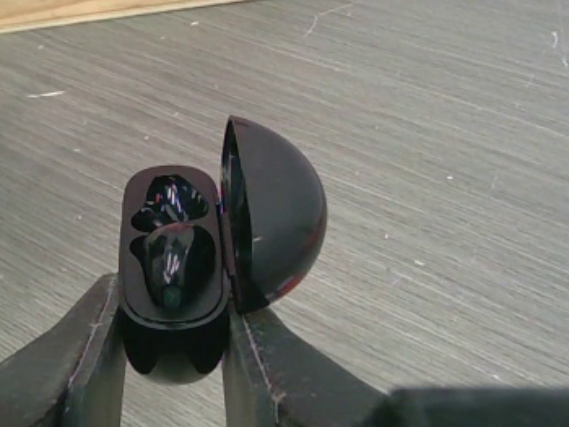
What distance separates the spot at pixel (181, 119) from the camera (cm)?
39.1cm
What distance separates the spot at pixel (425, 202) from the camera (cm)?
35.6cm
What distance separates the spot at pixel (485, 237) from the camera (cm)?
34.2cm
